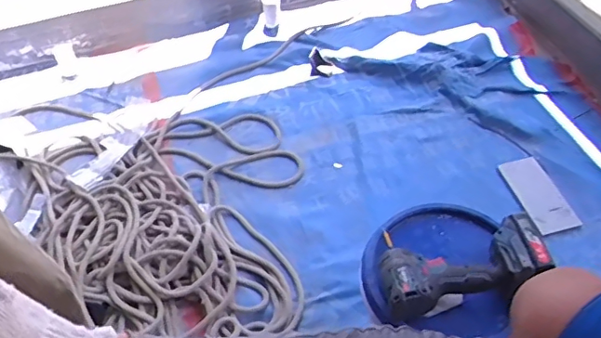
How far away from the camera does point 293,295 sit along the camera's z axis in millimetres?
1070

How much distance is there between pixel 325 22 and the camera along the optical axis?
64.68 inches

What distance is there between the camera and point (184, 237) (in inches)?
44.46

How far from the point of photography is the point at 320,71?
149.9cm

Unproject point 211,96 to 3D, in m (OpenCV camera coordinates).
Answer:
(-0.247, -0.203, 1.480)

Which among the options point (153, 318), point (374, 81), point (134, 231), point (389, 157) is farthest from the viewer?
point (374, 81)

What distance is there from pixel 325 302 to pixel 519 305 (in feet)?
1.93

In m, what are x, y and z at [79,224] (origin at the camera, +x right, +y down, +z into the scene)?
(-0.492, 0.123, 1.183)

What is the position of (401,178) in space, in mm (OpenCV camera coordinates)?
(232, 22, 1220)

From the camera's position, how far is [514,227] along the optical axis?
0.76m

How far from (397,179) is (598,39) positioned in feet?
1.74

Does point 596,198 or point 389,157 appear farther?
point 389,157

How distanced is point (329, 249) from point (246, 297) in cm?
20.0

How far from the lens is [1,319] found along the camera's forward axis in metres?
0.28

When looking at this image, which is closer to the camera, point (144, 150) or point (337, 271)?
point (337, 271)

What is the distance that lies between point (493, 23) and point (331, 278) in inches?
34.82

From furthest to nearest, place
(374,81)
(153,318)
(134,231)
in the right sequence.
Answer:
(374,81) > (134,231) > (153,318)

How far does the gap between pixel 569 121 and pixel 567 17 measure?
260mm

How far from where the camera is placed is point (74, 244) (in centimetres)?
115.2

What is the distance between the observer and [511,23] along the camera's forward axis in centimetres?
139.4

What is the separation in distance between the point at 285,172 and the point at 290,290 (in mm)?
293

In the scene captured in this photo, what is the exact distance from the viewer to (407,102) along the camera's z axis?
1360 millimetres

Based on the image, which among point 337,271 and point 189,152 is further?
point 189,152
